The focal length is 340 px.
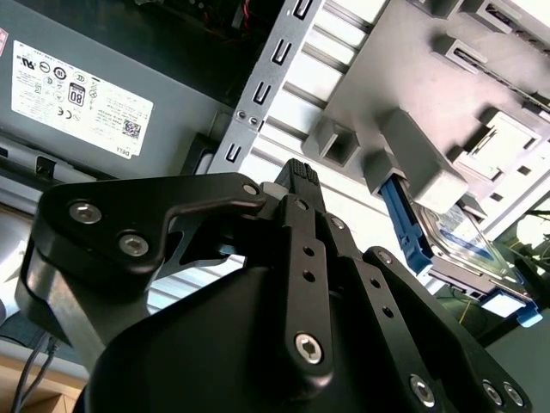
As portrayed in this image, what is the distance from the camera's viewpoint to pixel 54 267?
7.2 cm

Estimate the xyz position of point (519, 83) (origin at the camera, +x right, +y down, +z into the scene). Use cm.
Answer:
(23.4, -11.6, 32.0)

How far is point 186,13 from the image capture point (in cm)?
28.4

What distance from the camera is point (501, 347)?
174.5cm

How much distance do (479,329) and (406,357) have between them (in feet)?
6.828

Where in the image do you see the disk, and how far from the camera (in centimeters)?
[464,249], 27.6 centimeters

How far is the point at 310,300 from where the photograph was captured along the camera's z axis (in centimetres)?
7.7

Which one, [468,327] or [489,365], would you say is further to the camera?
[468,327]

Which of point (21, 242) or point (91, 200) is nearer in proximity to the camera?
point (91, 200)

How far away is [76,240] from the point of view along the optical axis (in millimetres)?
68

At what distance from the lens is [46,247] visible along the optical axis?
0.070m

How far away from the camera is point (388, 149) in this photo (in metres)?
0.363

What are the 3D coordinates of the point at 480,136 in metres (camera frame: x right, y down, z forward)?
(0.211, -0.070, 0.343)

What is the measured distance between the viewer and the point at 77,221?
2.83 inches

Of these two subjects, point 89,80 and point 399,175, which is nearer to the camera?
point 89,80

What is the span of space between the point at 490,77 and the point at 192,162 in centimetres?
29.6

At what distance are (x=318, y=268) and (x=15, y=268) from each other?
0.476 metres
